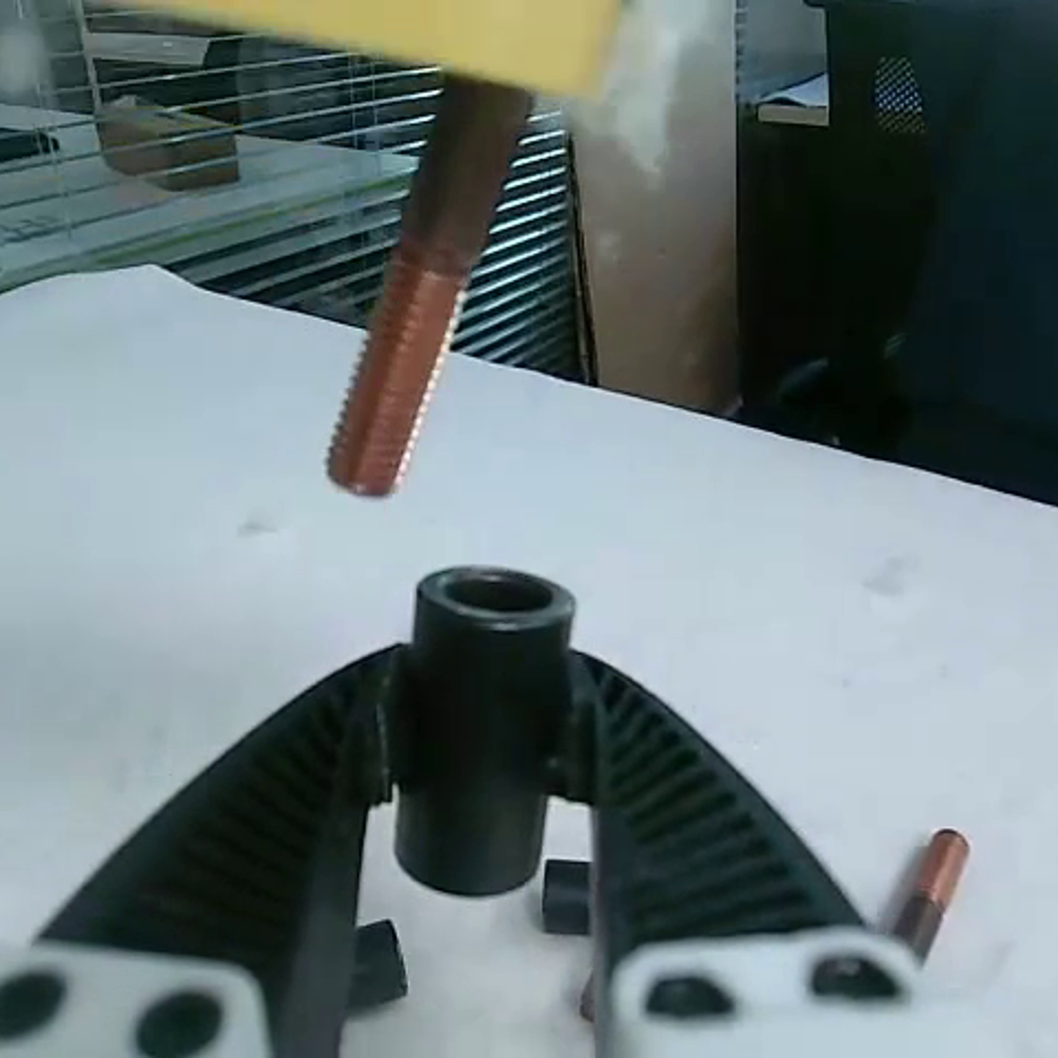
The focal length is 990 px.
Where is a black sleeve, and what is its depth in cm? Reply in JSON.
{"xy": [486, 761], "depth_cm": 12.1}
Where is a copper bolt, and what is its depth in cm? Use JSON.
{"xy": [413, 289], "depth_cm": 9.8}
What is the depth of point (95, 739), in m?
0.301
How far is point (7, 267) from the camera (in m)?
0.814
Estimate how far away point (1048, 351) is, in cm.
42.3
